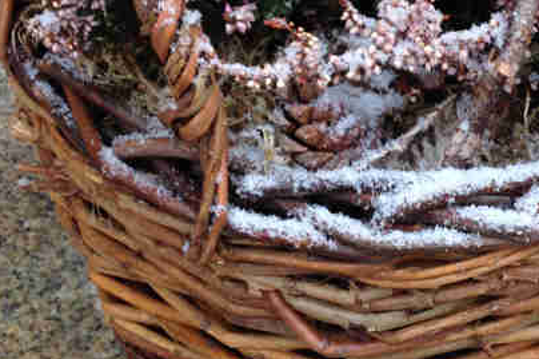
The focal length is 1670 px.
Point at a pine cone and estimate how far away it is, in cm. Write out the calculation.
Location: (316, 134)
Opposite edges: (275, 132), (363, 136)
Span in pixels = sqrt((363 - 275)^2 + (136 - 132)^2) = 88 px
Real span: about 3.3 cm
Distance = focal length * real span / span in pixels = 1670 * 3.3 / 88 = 62.6 cm
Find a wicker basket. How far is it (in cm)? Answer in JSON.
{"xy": [374, 302], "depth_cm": 62.5}
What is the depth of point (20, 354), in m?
0.813
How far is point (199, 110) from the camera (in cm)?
58.8
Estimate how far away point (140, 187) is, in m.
0.627
